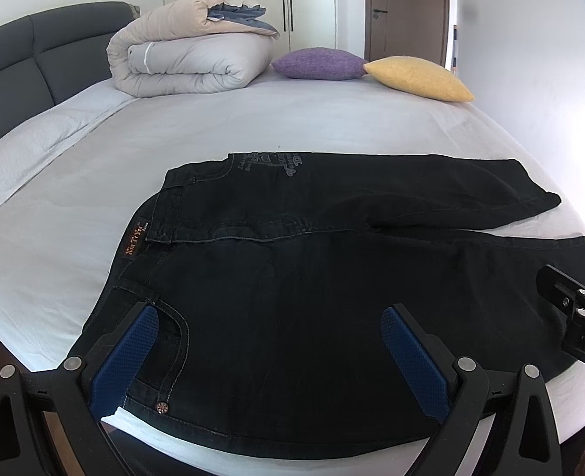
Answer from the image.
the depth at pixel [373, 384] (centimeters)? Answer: It's 20.3 centimeters away.
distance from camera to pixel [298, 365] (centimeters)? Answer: Pixel [298, 365] sits about 21.9 centimeters away.
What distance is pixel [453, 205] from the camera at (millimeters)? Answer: The depth is 380 millimeters.
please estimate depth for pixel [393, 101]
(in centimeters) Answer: I'd say 83.0 centimeters.
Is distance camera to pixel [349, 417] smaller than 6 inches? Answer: no
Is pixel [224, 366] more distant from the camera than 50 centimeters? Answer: no
